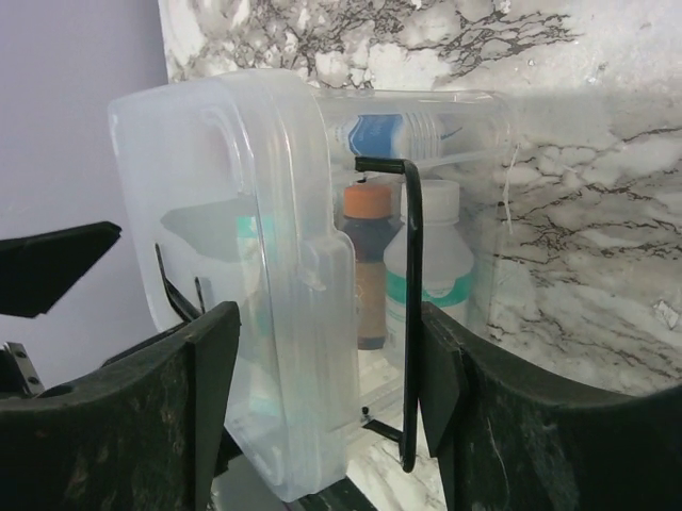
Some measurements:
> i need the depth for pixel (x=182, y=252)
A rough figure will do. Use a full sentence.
In this image, the depth of pixel (x=182, y=252) is roughly 0.21 meters.
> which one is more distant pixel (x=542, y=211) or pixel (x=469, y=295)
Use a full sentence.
Depth comparison of pixel (x=542, y=211) and pixel (x=469, y=295): the farther is pixel (x=469, y=295).
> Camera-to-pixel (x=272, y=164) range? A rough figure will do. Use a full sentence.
The camera's distance to pixel (x=272, y=164) comes out to 0.12 meters.
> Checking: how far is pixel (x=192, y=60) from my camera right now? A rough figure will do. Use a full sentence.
Looking through the camera, pixel (x=192, y=60) is about 0.49 meters away.
